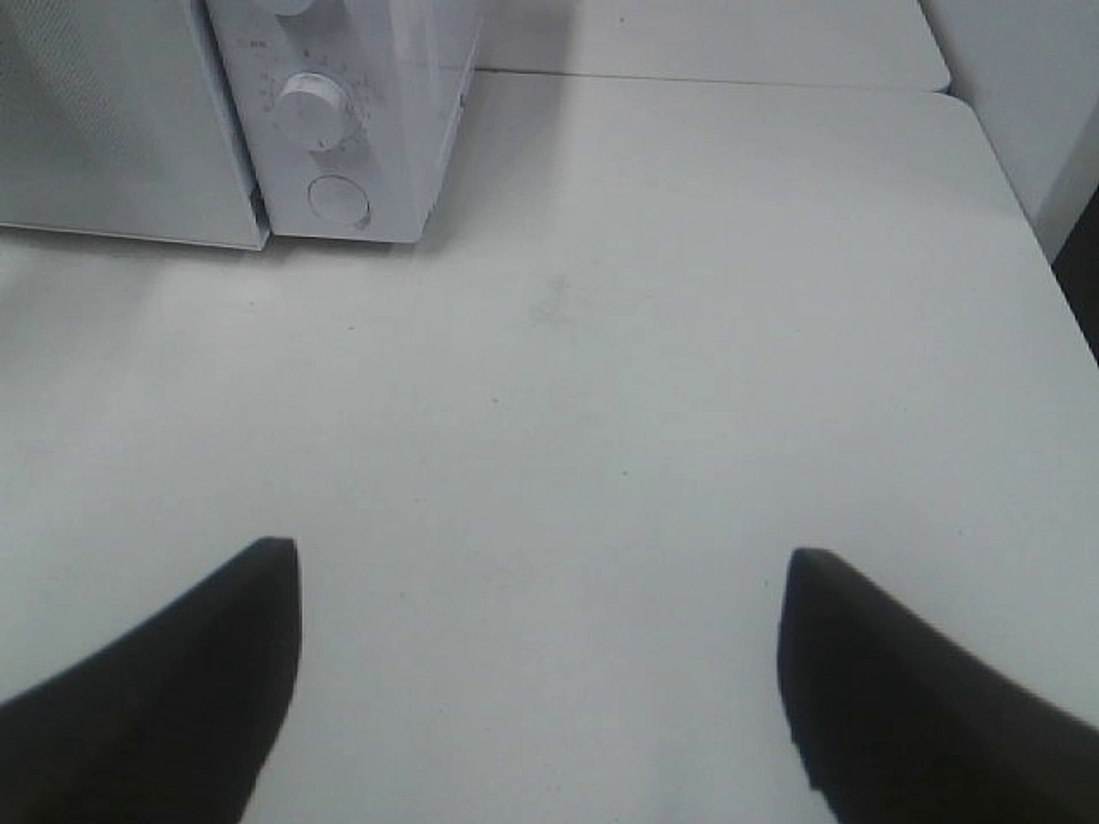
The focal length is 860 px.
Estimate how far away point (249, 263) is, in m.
0.533
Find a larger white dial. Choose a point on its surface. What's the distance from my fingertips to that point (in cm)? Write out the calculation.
Where the fingertips would meet: at (551, 604), depth ≈ 12.0 cm
Larger white dial: at (315, 110), depth ≈ 44.6 cm
Ahead = object depth - fingertip depth = 44.6 - 12.0 = 32.6 cm
Right of the fingertips ≈ -12.2 cm
Down from the fingertips ≈ -17.1 cm
Straight-line distance = √(ahead² + right² + down²) = √(32.6² + (-12.2)² + (-17.1)²) = 38.8 cm
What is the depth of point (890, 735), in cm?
9.2
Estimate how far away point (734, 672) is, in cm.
36.0
